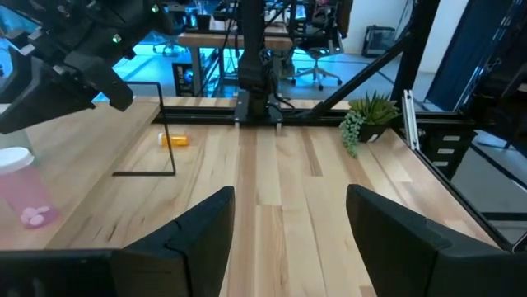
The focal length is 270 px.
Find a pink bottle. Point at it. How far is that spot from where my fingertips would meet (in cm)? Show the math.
Where the fingertips would meet: pixel (291, 197), depth ≈ 11.0 cm
Pink bottle: pixel (22, 188), depth ≈ 19.7 cm
Ahead = object depth - fingertip depth = 19.7 - 11.0 = 8.7 cm
Right of the fingertips ≈ -19.2 cm
Down from the fingertips ≈ 0.9 cm
Total distance = sqrt(ahead^2 + right^2 + down^2) = sqrt(8.7^2 + (-19.2)^2 + 0.9^2) = 21.1 cm
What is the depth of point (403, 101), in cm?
65.9
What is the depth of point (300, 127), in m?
0.70
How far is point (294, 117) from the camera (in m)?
0.70
